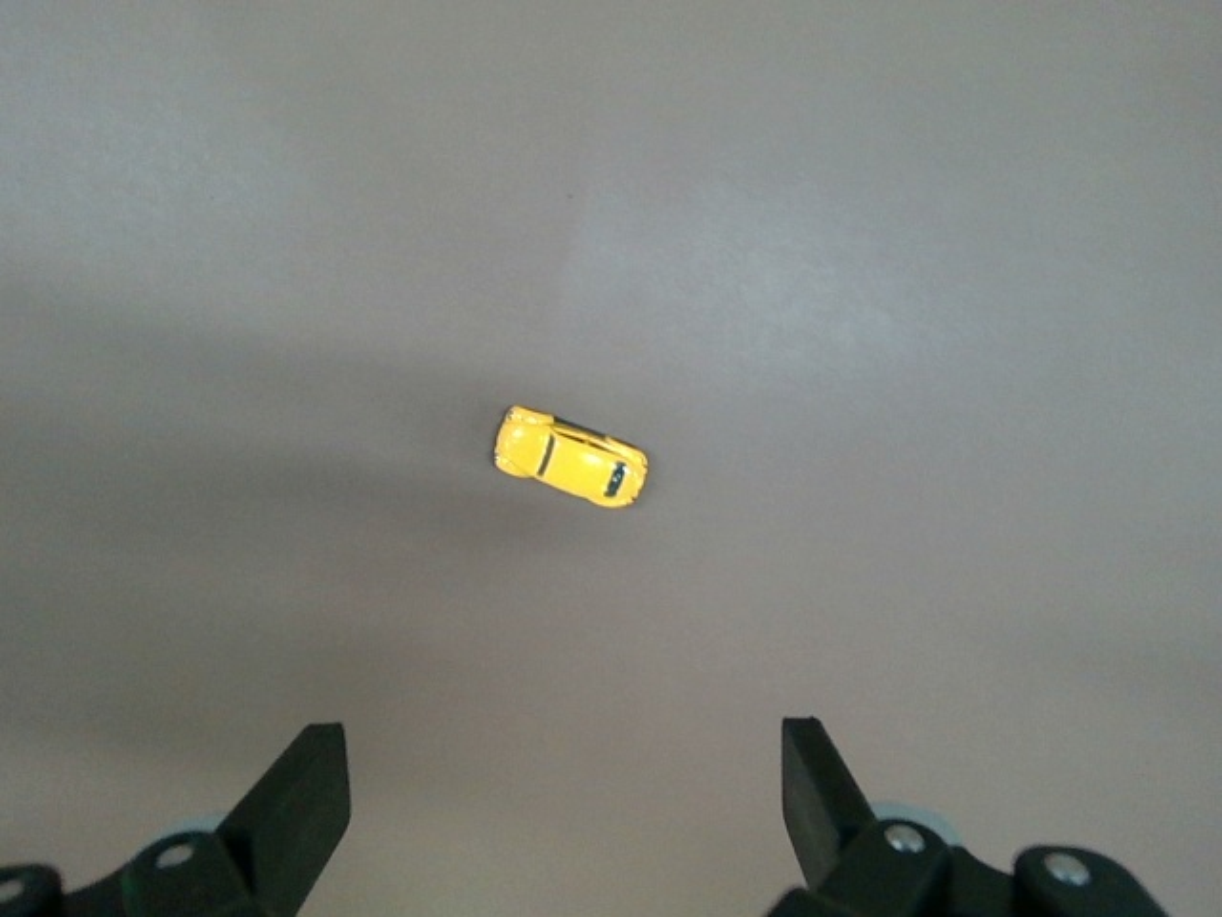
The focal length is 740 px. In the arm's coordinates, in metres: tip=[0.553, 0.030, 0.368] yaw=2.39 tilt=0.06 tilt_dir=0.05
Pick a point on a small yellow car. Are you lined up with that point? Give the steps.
Small yellow car: at (583, 463)
Going straight down, the gripper lands at: (615, 472)
Offset right in the image ≈ -0.021 m
Offset up in the image ≈ 0.006 m
Image right, in the arm's axes = (cos(yaw), sin(yaw)) = (cos(2.39), sin(2.39)) = (-0.731, 0.683)
Image up, in the arm's axes = (-sin(yaw), cos(yaw)) = (-0.683, -0.731)
Move = offset right × image right + offset up × image up = -0.021 × (-0.731, 0.683) + 0.006 × (-0.683, -0.731) = (0.011, -0.019) m
New position = tip + move = (0.553, 0.030) + (0.011, -0.019) = (0.564, 0.011) m
Length of the move = √(0.011² + (-0.019)²) = 0.022 m
Lined up (within 0.02 m)? 0.022 ≥ 0.02, so no
